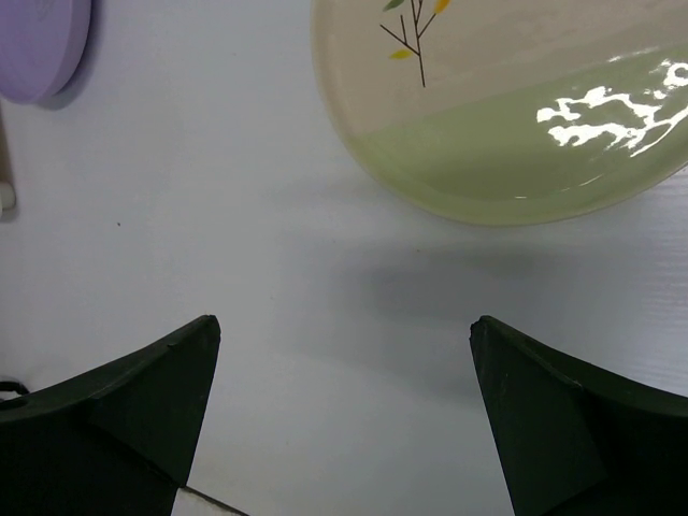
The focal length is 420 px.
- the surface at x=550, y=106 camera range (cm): 18.9
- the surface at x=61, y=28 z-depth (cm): 36.8
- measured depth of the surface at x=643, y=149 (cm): 17.4
